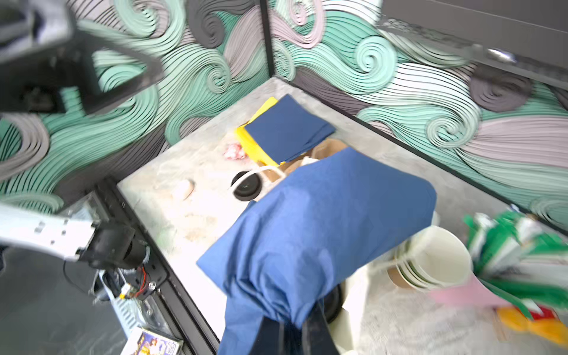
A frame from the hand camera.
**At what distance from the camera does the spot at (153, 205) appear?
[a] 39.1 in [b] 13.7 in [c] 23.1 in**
[c]

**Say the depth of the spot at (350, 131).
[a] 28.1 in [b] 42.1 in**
[a]

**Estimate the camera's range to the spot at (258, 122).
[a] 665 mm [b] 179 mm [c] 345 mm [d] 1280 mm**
[a]

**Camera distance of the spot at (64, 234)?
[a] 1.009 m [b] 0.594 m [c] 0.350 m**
[c]

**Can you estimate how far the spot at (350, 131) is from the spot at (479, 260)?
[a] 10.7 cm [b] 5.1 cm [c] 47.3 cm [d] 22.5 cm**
[c]

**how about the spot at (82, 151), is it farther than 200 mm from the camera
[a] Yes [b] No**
[a]

